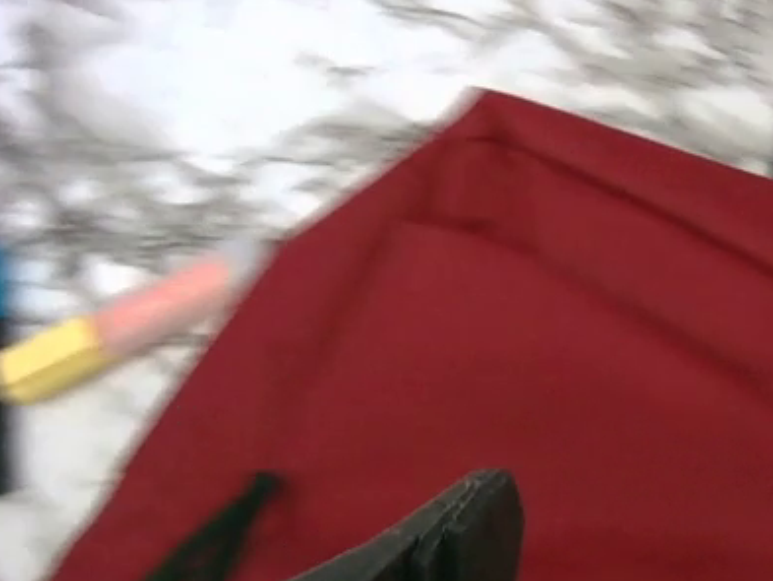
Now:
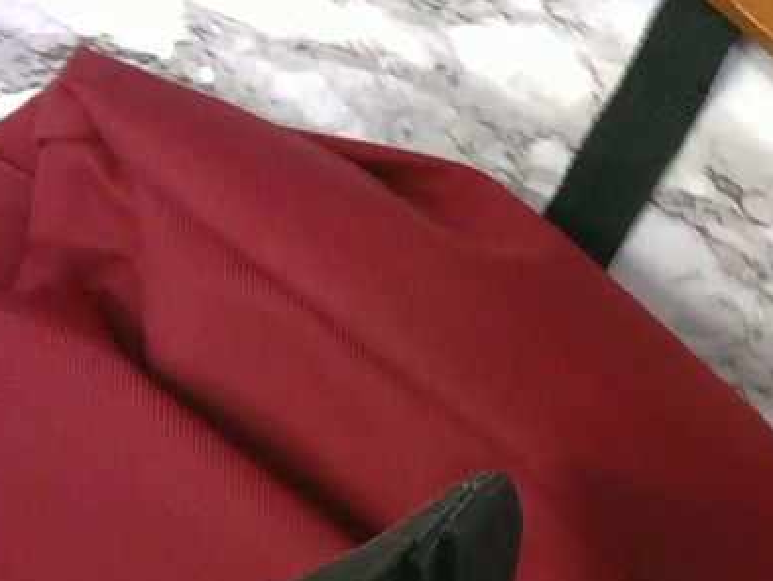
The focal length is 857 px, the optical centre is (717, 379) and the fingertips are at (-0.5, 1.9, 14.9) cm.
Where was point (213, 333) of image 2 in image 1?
[586, 240]
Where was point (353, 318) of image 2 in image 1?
[691, 217]
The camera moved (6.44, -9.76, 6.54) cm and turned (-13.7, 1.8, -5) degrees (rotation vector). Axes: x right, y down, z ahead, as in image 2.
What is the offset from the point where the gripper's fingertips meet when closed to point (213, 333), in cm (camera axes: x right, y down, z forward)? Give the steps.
Same point in image 1: (586, 240)
Lens distortion: small
Without the rotation = (586, 240) rotated by (13.7, -1.8, 5) degrees = (571, 2)
Parallax in x = 571 - 213 = 358 px
Pixels from centre = 571 - 717 = -146 px
Depth = (focal length * move right - pixels from centre * move ahead) / parallax = (857 * 6.44 - (-146) * 6.54) / 358 = (5519.08 - (-954.84)) / 358 = 6473.92 / 358 = 18.1 cm
Right of the camera ≈ -10.8 cm
Down from the camera ≈ -1.0 cm
Offset = (right, down, depth) - fingertips = (-10.8, -1.0, 18.1) - (-0.5, 1.9, 14.9) = (-10.3, -2.9, 3.2) cm
Between the fingers? no
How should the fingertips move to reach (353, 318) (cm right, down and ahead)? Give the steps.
Same point in image 1: (691, 217)
Lens distortion: small
Without the rotation = (691, 217) rotated by (13.7, -1.8, 5) degrees = (686, -13)
Parallax in x = 686 - 353 = 333 px
Pixels from centre = 686 - 717 = -31 px
Depth = (focal length * move right - pixels from centre * move ahead) / parallax = (857 * 6.44 - (-31) * 6.54) / 333 = (5519.08 - (-202.74)) / 333 = 5721.82 / 333 = 17.2 cm
Right of the camera = (x - centre x) * depth / focal length = (353 - 717) * 17.2 / 857 = -7.3 cm
Down from the camera = (y - centre y) * depth / focal length = (318 - 379) * 17.2 / 857 = -1.2 cm
Offset = (right, down, depth) - fingertips = (-7.3, -1.2, 17.2) - (-0.5, 1.9, 14.9) = (-6.8, -3.1, 2.3) cm
Between the fingers? no
